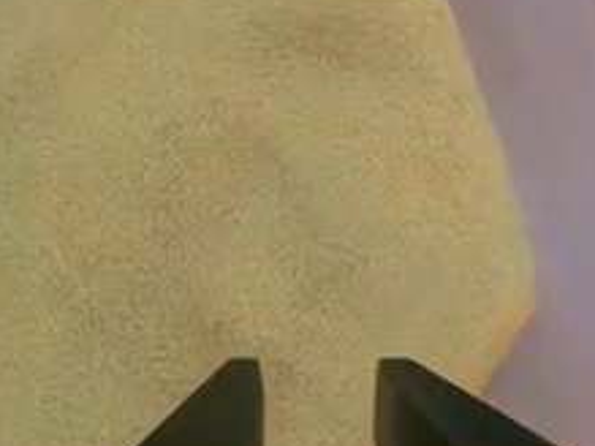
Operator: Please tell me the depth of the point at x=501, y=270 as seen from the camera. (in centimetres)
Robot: I'd estimate 23.3 centimetres.
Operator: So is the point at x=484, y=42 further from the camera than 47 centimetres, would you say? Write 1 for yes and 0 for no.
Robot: 0
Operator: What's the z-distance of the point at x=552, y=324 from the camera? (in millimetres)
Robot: 230 millimetres from the camera.
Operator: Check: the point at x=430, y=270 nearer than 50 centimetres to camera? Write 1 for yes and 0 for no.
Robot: 1
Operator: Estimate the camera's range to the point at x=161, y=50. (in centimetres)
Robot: The camera is 24.6 centimetres from the point at x=161, y=50.
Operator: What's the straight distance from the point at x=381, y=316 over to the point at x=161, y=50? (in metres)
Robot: roughly 0.095 metres
